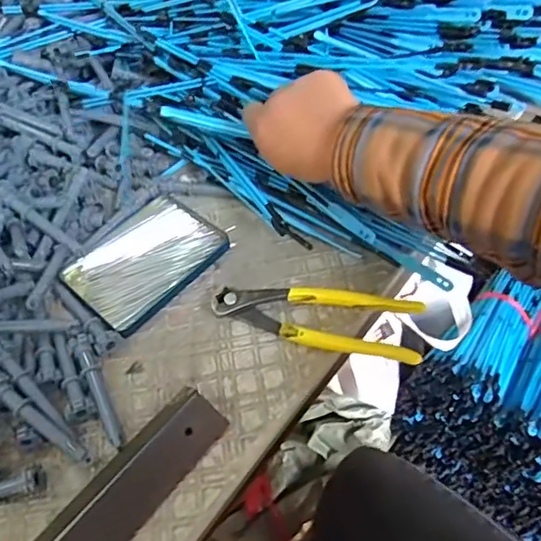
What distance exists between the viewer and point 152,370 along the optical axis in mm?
434

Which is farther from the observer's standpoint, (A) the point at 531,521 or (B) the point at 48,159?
(A) the point at 531,521

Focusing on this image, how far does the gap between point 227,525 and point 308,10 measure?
87.9cm

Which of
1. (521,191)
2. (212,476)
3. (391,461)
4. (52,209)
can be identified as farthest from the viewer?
(391,461)

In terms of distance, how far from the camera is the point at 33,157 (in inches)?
21.39

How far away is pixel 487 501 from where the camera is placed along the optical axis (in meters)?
0.961

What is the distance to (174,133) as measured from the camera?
1.800 ft

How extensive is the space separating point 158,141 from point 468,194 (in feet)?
1.083

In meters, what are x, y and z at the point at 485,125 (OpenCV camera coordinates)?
(0.128, -0.086, 0.328)

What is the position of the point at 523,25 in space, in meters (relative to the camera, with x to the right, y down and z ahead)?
(0.240, -0.233, 0.523)

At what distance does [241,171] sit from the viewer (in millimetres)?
515

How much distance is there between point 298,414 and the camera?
40.1cm

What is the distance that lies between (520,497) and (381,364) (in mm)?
310

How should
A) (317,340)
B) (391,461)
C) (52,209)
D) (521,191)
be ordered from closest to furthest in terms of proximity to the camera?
(521,191)
(317,340)
(52,209)
(391,461)

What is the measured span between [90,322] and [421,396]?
590 mm

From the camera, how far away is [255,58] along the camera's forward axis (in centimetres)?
51.1

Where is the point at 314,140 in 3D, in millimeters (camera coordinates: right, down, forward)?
(32, -95, 402)

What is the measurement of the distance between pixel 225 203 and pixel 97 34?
256 mm

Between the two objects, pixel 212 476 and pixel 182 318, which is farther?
pixel 182 318

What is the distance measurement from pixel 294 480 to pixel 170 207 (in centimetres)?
69.5

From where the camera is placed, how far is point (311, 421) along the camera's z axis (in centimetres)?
99.3

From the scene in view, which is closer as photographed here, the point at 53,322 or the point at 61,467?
the point at 61,467

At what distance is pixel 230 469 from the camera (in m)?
0.380
